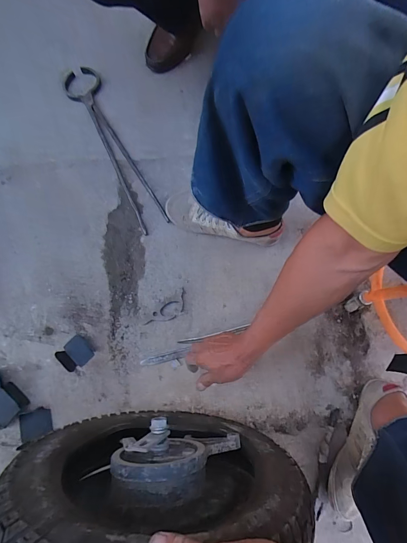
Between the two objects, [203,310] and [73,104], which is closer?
[203,310]

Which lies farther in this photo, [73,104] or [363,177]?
[73,104]

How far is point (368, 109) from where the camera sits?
0.825ft

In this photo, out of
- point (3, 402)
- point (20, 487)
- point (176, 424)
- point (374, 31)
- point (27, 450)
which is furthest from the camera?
point (3, 402)

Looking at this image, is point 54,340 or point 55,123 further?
point 55,123

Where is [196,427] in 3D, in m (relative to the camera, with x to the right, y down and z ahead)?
(-0.013, 0.272, 0.538)

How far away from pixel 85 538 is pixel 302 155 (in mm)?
382

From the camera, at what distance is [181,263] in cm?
73.1

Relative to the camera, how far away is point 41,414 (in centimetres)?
66.7

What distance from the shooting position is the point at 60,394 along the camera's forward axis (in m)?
0.679

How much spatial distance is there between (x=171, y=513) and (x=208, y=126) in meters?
0.442

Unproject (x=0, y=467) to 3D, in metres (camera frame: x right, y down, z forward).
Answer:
(-0.426, 0.412, 0.649)

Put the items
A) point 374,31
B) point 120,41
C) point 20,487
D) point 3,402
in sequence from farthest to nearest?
1. point 120,41
2. point 3,402
3. point 20,487
4. point 374,31

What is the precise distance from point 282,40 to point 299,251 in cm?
21.7

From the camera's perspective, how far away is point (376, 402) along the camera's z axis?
2.042ft

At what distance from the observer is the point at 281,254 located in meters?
0.742

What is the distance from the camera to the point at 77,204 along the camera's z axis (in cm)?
77.1

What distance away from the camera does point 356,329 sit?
0.710 metres

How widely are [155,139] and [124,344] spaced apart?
511 millimetres

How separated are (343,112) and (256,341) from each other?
32.8 cm

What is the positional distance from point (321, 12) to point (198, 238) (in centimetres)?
53.7

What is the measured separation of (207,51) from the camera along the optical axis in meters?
0.817

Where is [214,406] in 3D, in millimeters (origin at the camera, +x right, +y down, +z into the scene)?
(23, 296, 678)
